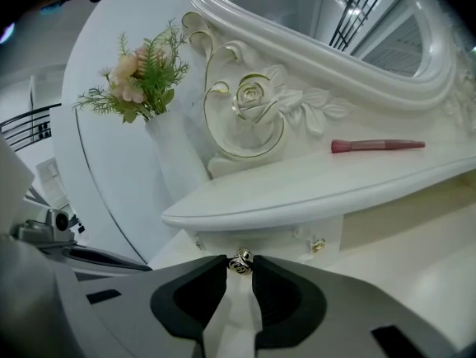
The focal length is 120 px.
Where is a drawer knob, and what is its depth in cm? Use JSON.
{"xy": [241, 261], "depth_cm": 8.2}
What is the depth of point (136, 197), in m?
0.435
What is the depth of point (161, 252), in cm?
22.0
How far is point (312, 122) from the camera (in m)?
0.142
